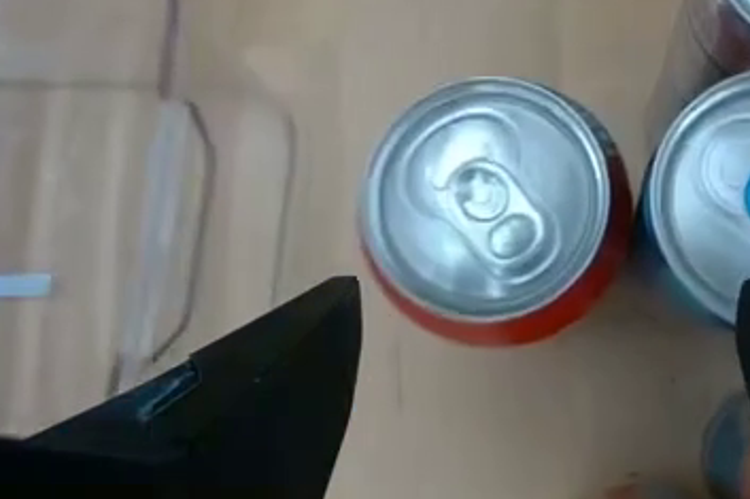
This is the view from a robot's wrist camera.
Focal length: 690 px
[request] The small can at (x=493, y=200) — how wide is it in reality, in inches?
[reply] Looks like 2.3 in.
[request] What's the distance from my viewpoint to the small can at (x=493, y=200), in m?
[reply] About 0.146 m.
